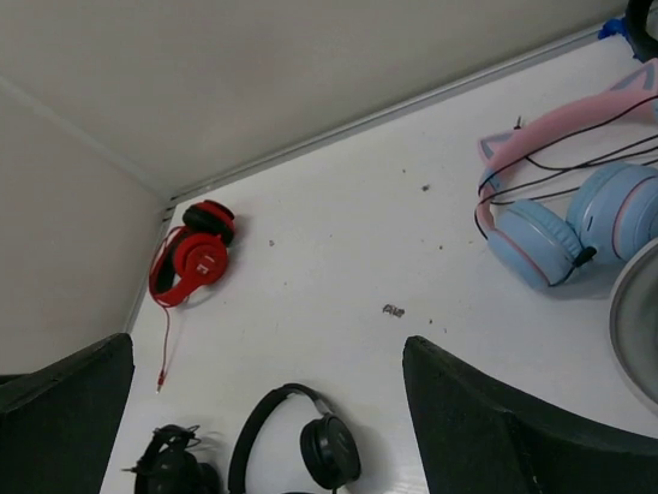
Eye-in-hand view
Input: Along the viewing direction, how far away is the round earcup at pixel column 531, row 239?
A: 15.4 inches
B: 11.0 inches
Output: A
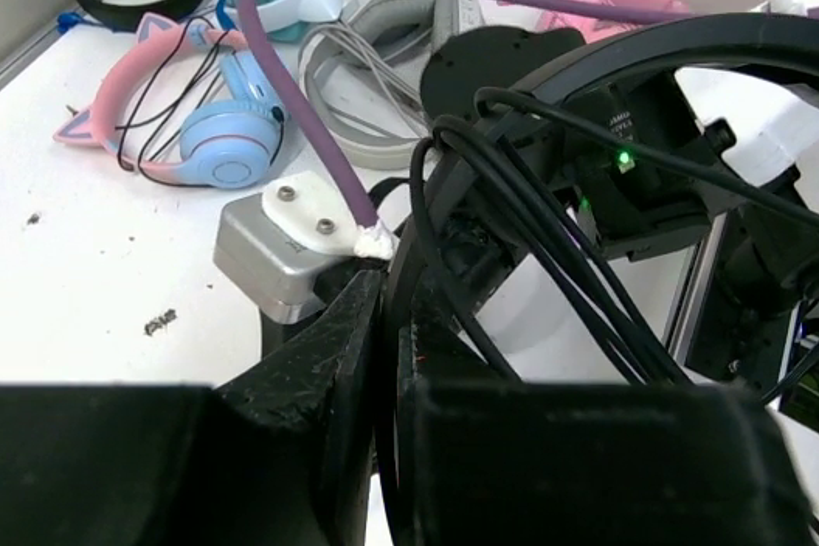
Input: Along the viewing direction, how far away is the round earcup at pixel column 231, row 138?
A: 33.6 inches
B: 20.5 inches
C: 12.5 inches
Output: B
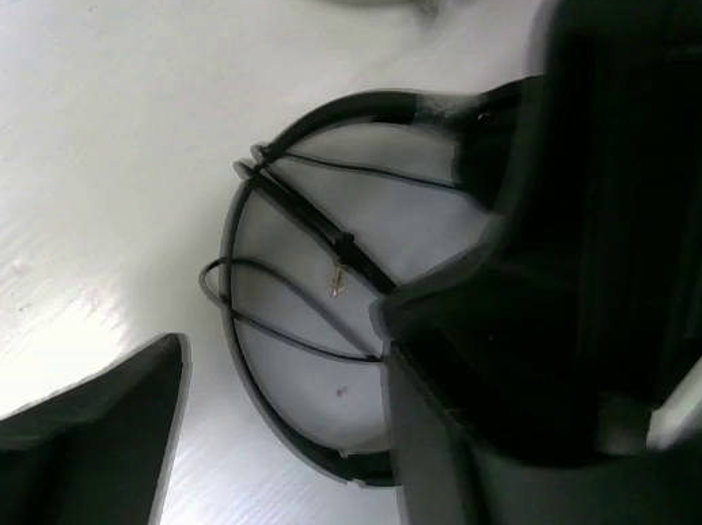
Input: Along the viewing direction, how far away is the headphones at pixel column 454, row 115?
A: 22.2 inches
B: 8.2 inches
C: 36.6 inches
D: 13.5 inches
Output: B
